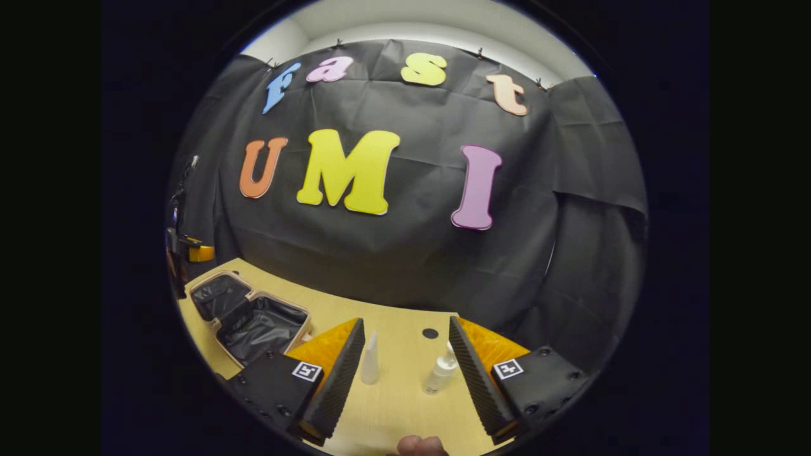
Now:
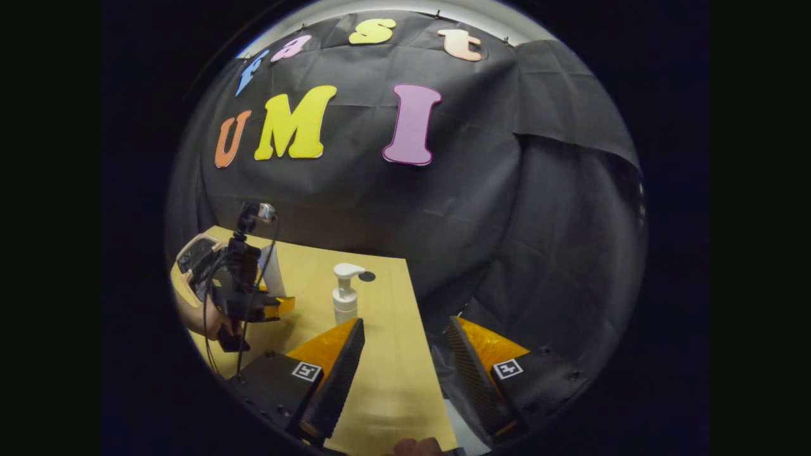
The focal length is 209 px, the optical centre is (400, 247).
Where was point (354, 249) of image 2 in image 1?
[411, 305]
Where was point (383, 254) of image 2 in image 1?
[438, 309]
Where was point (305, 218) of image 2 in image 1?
[362, 274]
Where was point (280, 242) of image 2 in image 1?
[334, 296]
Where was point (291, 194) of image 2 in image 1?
[348, 251]
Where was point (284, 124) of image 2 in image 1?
[337, 168]
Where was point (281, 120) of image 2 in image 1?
[332, 162]
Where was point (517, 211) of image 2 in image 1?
[555, 264]
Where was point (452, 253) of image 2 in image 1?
[499, 306]
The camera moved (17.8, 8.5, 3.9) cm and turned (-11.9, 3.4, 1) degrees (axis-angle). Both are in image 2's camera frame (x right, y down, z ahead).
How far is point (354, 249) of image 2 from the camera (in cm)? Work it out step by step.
Same point in image 1: (411, 305)
Lens distortion: too large to triangulate
Depth ≈ 83.2 cm
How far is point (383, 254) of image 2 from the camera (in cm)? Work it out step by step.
Same point in image 1: (438, 309)
Lens distortion: too large to triangulate
Depth ≈ 85.0 cm
